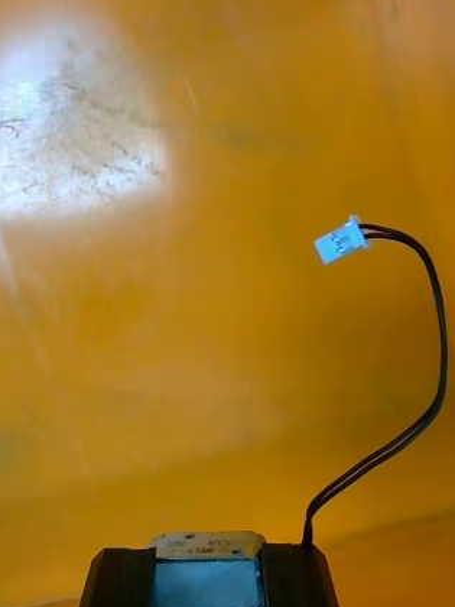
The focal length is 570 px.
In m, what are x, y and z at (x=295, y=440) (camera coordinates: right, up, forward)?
(0.027, -0.054, 0.226)

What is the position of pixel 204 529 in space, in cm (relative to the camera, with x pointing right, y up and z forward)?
(-1.0, -9.5, 23.9)

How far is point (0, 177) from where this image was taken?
20.1 cm

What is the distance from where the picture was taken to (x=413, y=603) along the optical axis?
0.203m

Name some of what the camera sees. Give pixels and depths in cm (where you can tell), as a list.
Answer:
- white plug (343,240): 20.3 cm
- black cable (436,403)
- small grey block (208,587): 9.9 cm

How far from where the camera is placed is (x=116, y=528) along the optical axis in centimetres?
24.2

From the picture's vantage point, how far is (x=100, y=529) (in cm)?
24.2

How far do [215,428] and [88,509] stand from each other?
0.067 m

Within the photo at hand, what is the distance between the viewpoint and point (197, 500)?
0.774 feet

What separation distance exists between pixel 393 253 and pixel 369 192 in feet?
0.078

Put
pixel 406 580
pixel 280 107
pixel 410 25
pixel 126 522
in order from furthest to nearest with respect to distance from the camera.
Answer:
pixel 126 522
pixel 406 580
pixel 280 107
pixel 410 25

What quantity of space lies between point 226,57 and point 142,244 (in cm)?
7.0

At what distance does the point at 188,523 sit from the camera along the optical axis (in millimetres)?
239

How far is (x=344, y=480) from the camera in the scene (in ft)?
0.758

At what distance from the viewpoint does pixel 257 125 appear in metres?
0.193

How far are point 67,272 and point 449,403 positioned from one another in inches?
6.05

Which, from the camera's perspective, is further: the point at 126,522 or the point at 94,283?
the point at 126,522

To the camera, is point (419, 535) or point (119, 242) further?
point (419, 535)
